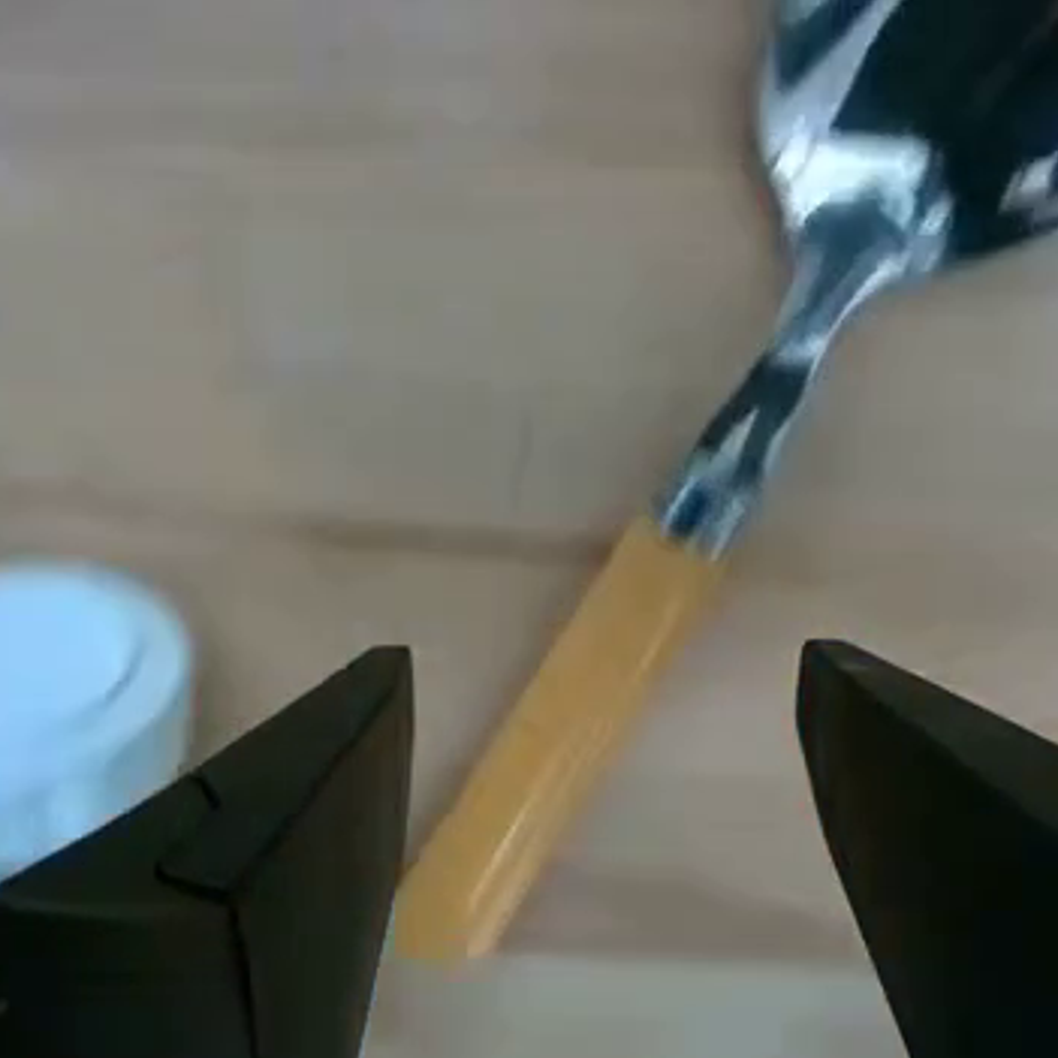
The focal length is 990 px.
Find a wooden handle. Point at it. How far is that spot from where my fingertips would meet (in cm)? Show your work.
Where the fingertips would meet: pixel (631, 699), depth ≈ 10.9 cm
Wooden handle: pixel (562, 733), depth ≈ 14.6 cm
Forward = object depth - fingertip depth = 14.6 - 10.9 = 3.7 cm
Right of the fingertips ≈ -0.7 cm
Down from the fingertips ≈ 1.2 cm
Total distance = sqrt(forward^2 + right^2 + down^2) = sqrt(3.7^2 + (-0.7)^2 + 1.2^2) = 4.0 cm
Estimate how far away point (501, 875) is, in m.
0.151
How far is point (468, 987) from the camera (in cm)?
18.6
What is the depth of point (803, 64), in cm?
10.5
